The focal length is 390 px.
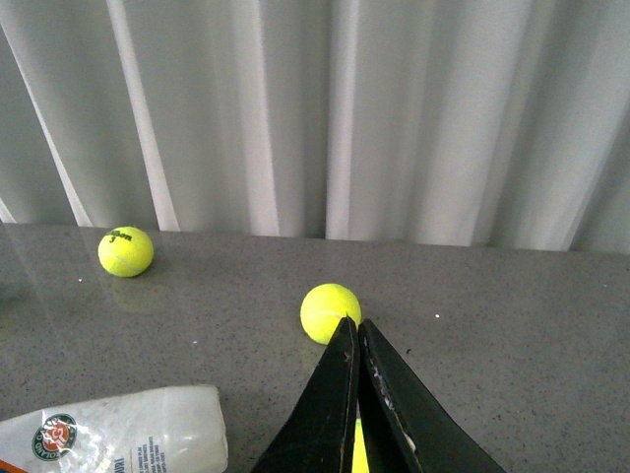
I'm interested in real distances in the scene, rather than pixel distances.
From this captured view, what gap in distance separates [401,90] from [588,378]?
40.3 centimetres

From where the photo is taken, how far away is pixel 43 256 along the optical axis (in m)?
0.58

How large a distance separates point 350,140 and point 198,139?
224mm

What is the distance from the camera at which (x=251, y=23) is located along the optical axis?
459mm

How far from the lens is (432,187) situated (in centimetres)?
59.5

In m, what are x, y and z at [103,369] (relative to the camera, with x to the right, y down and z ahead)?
(-0.222, 0.134, 0.408)

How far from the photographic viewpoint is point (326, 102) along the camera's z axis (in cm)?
54.4

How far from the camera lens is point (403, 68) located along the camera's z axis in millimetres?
506

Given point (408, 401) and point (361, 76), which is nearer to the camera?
point (408, 401)

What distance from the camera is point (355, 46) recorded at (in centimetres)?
46.3

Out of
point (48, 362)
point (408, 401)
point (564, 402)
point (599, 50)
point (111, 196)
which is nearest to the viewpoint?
point (408, 401)

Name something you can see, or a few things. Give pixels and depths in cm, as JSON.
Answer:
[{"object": "tennis can", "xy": [137, 434], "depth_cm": 27.3}, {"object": "white pleated curtain", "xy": [393, 107], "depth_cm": 53.1}, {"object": "grey speckled table", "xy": [512, 326], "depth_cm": 47.5}]

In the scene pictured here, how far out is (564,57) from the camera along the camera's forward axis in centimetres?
49.8

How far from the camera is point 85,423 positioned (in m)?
0.27

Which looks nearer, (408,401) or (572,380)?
(408,401)

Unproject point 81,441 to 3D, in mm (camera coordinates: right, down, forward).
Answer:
(-159, 136, 263)

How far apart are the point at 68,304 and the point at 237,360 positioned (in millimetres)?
247

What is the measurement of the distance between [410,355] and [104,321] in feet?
1.19
